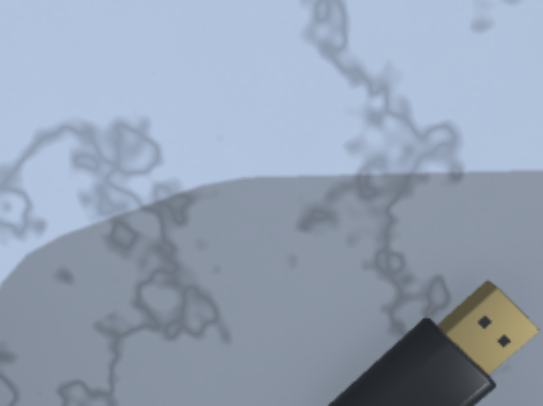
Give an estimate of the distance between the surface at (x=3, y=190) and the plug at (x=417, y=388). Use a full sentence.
A string stretched from the surface at (x=3, y=190) to the plug at (x=417, y=388) would measure 3.1 inches.
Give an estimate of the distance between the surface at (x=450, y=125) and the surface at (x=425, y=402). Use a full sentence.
A string stretched from the surface at (x=450, y=125) to the surface at (x=425, y=402) would measure 1.9 inches.
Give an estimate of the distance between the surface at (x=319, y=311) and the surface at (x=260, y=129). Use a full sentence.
A string stretched from the surface at (x=319, y=311) to the surface at (x=260, y=129) would measure 1.4 inches.
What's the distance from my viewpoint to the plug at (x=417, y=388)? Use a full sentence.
In camera coordinates, the plug at (x=417, y=388) has a depth of 3.9 inches.
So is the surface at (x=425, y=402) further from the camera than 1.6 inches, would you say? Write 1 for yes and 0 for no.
1
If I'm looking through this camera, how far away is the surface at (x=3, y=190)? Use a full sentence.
The surface at (x=3, y=190) lies at roughly 3.8 inches from the camera.
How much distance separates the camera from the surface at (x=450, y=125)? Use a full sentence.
The camera is separated from the surface at (x=450, y=125) by 3.9 inches.
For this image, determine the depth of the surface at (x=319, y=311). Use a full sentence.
The camera is separated from the surface at (x=319, y=311) by 4.1 inches.
